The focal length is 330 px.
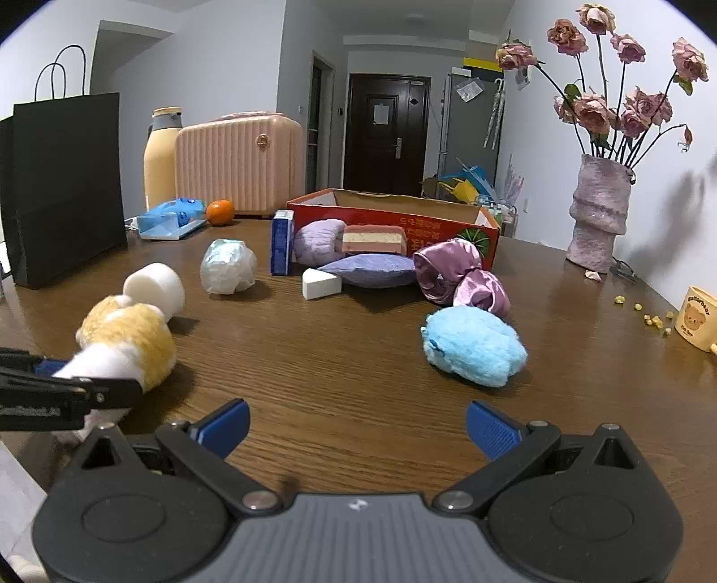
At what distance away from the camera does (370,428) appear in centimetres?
20.2

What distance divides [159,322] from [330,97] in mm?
4468

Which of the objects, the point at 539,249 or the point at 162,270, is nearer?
the point at 162,270

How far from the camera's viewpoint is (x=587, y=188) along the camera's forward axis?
0.517m

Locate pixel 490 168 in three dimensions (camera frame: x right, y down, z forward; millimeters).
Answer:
(1233, -1454, 2722)

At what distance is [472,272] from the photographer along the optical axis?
1.036 feet

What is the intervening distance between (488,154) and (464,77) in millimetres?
794

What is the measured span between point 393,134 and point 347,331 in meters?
4.847

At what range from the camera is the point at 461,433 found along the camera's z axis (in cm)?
20.0

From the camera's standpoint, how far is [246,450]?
0.178 m

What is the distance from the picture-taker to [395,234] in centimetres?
37.6

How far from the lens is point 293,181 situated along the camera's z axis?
27.91 inches

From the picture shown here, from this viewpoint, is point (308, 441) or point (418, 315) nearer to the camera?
point (308, 441)

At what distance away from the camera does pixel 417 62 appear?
3.585m

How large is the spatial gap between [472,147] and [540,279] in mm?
2800

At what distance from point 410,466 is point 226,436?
4.40 inches

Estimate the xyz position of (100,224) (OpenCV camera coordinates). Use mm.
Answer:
(-500, -191, 479)

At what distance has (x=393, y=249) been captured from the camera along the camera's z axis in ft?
1.241

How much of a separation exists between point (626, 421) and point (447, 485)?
17.8cm

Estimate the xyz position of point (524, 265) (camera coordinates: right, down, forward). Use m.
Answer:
(0.292, -0.103, 0.533)

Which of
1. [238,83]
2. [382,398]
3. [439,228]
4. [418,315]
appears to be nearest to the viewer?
[382,398]

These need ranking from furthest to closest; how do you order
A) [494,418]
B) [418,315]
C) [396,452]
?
[418,315], [396,452], [494,418]
